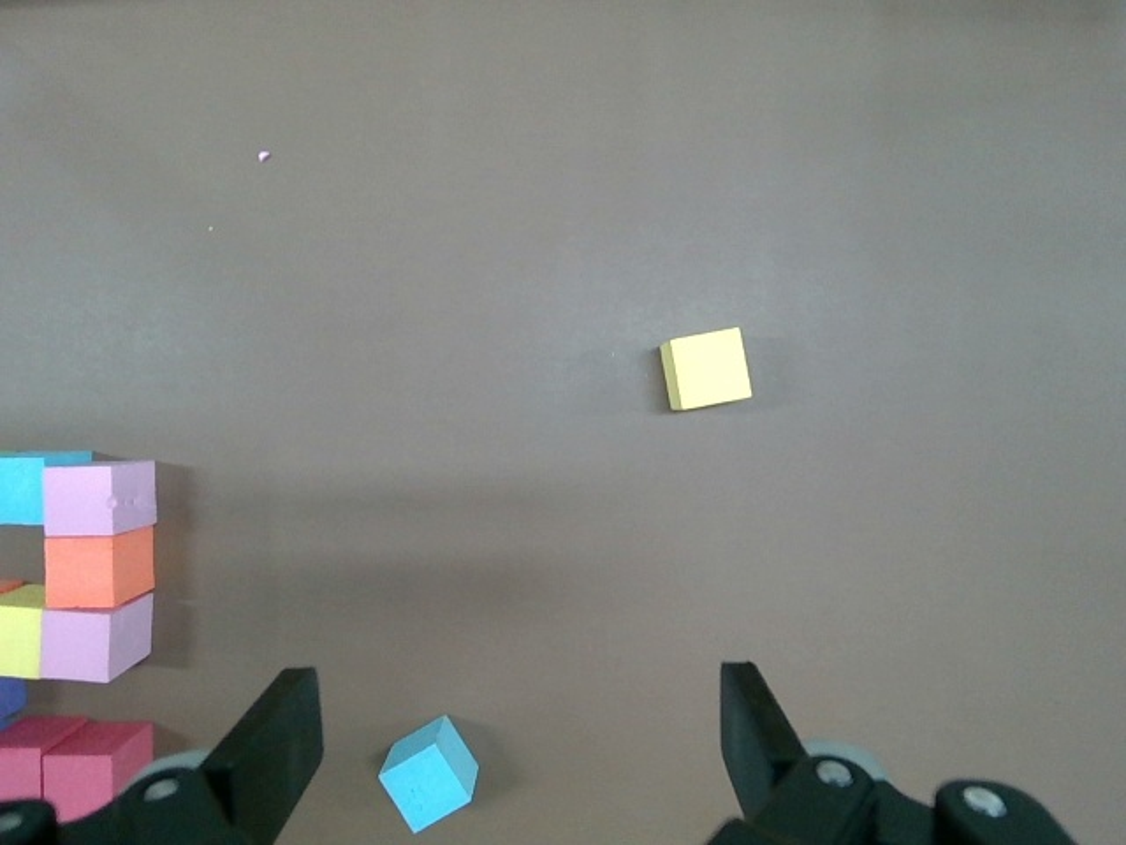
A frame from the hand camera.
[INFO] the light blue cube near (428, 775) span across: 8 centimetres
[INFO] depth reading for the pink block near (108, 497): 57 centimetres
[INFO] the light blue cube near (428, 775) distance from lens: 59 centimetres
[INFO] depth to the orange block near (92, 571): 58 centimetres
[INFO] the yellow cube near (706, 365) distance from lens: 56 centimetres
